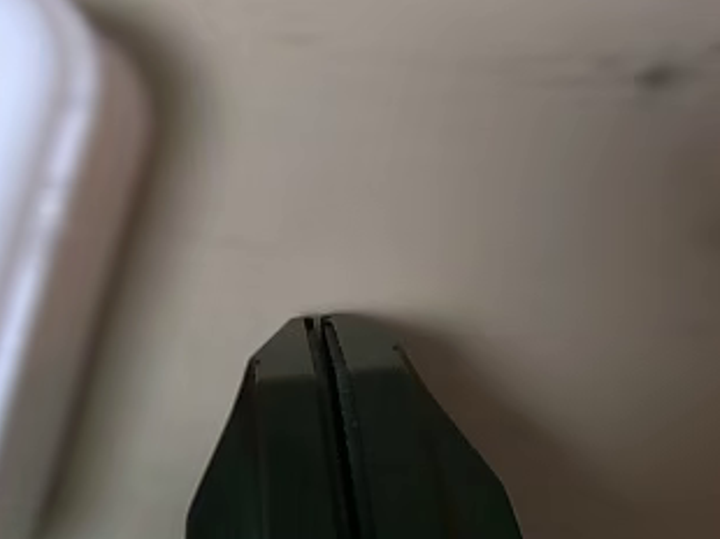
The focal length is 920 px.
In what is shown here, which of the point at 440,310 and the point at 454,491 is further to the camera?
the point at 440,310

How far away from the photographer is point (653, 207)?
0.146m

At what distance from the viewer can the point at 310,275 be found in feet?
0.489

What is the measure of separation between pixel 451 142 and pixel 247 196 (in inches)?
1.34

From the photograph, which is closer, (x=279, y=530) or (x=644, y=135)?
(x=279, y=530)

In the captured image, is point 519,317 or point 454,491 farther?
point 519,317

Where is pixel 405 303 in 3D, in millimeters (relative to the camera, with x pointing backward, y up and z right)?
(-148, -6, 7)

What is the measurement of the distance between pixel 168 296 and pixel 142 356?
0.43 inches

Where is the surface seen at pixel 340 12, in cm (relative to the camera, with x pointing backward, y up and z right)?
(-14.9, 4.1, -0.3)

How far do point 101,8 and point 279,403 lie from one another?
82 mm

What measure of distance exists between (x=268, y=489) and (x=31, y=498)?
0.072 meters

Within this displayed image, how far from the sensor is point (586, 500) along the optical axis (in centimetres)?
14.6

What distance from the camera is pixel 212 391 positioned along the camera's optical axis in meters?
0.150

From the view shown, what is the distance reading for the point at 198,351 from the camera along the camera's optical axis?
0.150 m

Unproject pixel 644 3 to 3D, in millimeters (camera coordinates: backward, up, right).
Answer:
(-147, 42, 45)

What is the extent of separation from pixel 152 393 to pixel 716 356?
0.091 m

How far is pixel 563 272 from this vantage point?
0.482ft

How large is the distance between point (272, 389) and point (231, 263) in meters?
0.044

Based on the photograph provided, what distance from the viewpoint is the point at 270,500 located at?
0.091m

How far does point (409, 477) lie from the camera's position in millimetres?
94

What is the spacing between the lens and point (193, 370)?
0.493 feet
